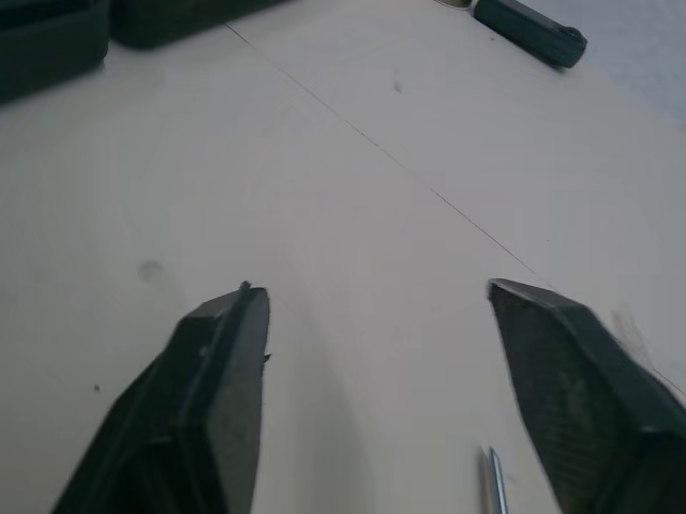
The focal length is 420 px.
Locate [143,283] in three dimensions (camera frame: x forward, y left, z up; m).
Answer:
(0.142, 0.067, -0.009)

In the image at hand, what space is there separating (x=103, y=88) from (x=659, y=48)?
1.794 ft

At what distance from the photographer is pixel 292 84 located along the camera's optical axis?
0.26 metres

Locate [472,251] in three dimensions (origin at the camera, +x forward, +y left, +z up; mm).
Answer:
(220, -67, 3)

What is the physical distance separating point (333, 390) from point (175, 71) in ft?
0.60

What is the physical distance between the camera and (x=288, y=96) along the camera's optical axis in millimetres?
247

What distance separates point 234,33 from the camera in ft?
0.88

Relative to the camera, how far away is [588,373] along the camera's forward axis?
0.203 ft

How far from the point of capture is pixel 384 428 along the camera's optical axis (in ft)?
0.46

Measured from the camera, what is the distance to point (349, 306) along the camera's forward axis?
0.17 meters

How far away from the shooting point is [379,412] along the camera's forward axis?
0.470ft

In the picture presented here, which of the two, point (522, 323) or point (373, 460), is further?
point (373, 460)

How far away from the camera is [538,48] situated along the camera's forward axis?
1.440 ft

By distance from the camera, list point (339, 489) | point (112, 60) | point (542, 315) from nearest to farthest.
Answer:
point (542, 315) < point (339, 489) < point (112, 60)

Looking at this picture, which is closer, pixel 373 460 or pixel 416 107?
pixel 373 460

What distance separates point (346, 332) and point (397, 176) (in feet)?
0.37

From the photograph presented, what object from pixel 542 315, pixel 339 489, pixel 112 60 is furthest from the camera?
pixel 112 60

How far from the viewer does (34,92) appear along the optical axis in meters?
0.18

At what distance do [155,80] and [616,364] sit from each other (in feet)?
0.74

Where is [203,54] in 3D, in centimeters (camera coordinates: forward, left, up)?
(24.0, 8.0, 11.6)

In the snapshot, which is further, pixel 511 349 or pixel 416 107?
pixel 416 107

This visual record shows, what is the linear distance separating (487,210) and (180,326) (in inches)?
8.39

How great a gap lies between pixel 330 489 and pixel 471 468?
0.05 metres
